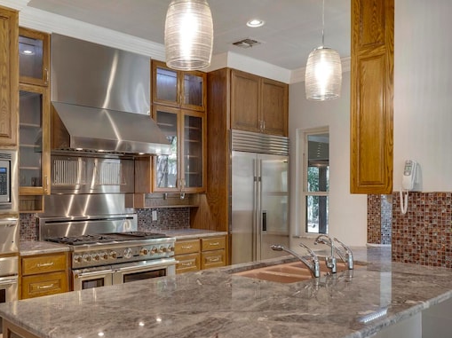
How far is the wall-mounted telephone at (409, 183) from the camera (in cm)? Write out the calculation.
Edge pixels: (414, 160), (403, 214)
True size parallel to the image plane ≈ 33.9 cm
Size in the image = √((414 - 403)² + (214 - 160)²) = 55 px
Focal length ≈ 450 px
Distance = focal length × true size / size in the image = 450 × 33.9 / 55 = 277.4 cm
